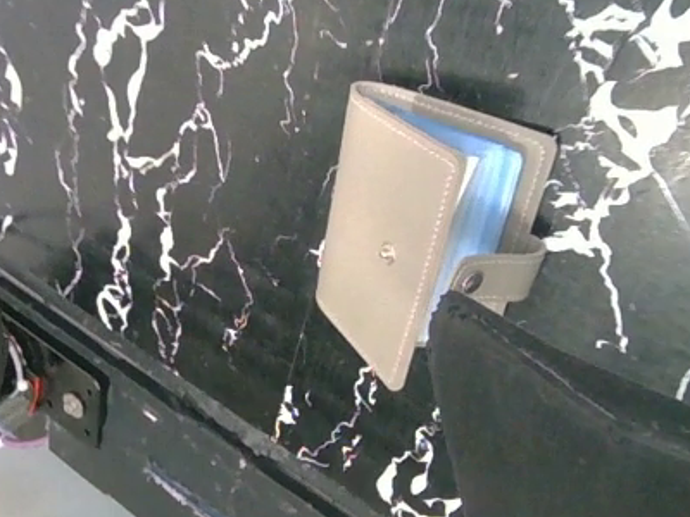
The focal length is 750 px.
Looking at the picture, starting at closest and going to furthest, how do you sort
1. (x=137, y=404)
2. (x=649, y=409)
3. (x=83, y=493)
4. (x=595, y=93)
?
(x=649, y=409), (x=595, y=93), (x=137, y=404), (x=83, y=493)

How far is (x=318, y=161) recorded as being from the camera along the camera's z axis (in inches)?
13.52

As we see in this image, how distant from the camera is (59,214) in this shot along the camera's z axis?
1.496 feet

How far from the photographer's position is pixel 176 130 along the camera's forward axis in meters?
0.378

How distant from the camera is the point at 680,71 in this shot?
0.260m

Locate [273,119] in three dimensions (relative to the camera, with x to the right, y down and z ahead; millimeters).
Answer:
(-34, -65, 347)

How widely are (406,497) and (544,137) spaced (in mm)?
205

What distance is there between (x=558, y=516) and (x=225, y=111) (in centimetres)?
29.1

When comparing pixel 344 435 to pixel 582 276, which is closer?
pixel 582 276

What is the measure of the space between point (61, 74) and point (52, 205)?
91mm

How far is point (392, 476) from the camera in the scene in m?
0.398

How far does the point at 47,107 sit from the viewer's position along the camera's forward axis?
42.2 centimetres

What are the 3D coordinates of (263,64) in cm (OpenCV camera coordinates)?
(-3.8, -8.9, 33.7)

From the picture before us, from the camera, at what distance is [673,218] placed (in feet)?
0.921

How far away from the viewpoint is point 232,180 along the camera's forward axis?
0.372 meters

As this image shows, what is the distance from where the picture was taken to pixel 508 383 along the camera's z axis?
114 mm

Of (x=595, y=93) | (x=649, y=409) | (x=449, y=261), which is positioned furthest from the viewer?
(x=449, y=261)

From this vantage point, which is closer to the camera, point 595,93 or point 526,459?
point 526,459

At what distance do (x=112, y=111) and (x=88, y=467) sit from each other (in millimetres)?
297

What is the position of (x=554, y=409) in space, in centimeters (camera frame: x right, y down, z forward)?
(2.5, 1.8, 9.9)

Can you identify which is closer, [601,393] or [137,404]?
[601,393]

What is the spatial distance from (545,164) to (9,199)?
0.355m

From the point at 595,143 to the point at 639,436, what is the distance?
0.703ft
